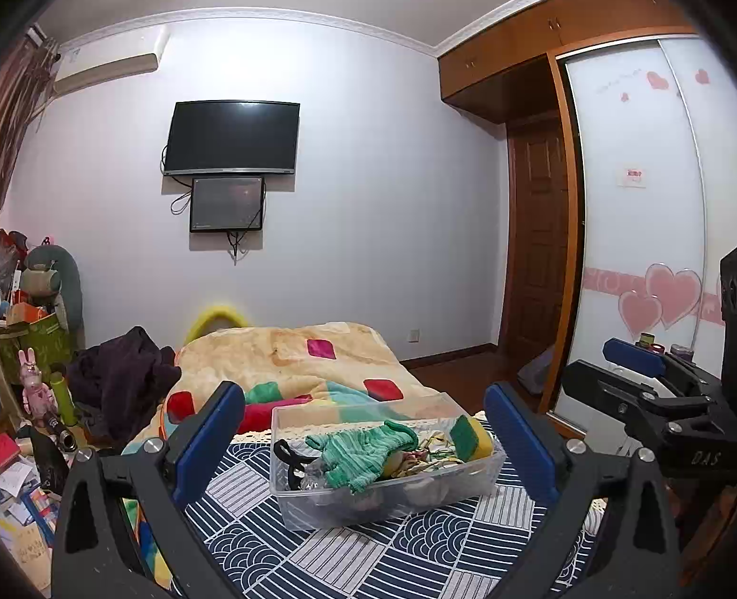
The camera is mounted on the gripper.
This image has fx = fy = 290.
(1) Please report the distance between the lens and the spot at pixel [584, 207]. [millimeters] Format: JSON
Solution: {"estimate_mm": 1049}
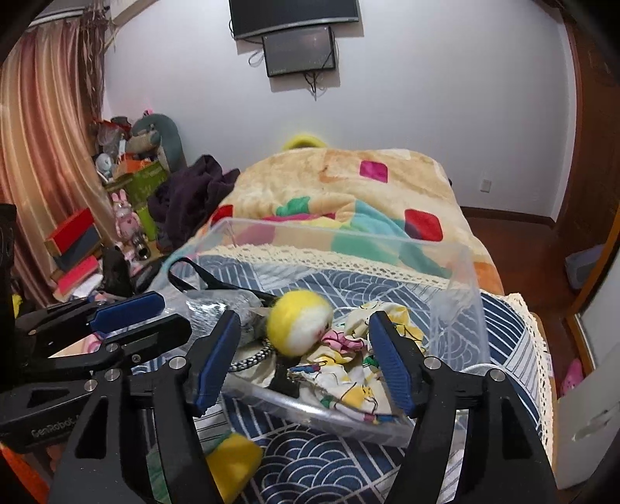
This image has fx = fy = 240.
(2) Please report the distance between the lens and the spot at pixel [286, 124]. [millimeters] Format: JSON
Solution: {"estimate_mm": 1315}
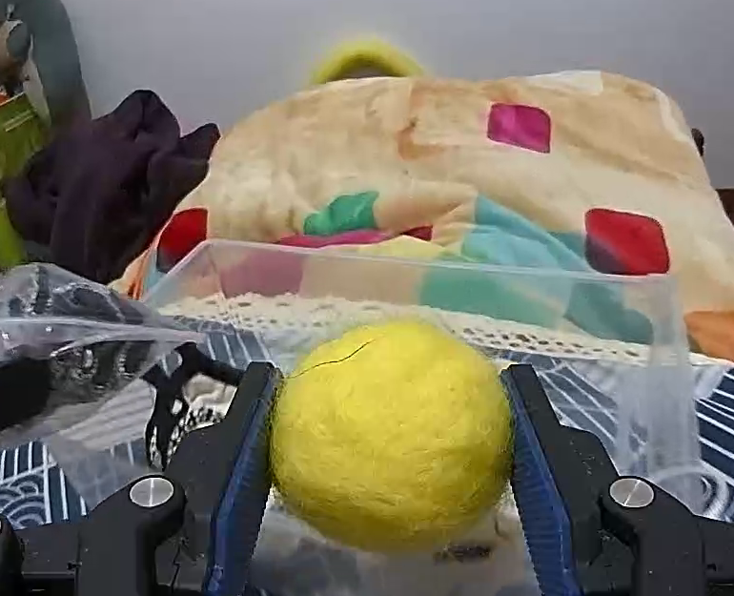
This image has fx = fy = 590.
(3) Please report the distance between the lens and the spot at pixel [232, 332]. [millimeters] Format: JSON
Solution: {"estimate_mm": 376}
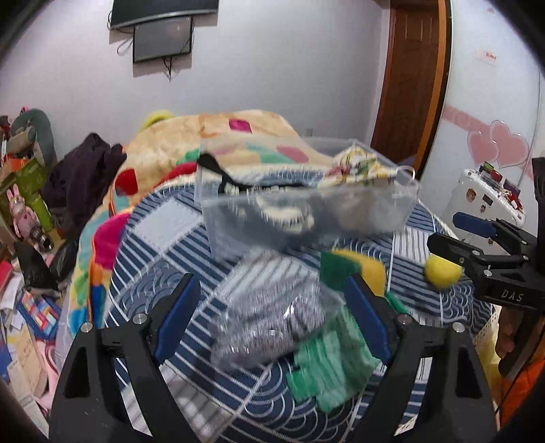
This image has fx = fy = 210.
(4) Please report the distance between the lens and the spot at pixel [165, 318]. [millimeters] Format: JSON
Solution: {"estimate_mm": 71}
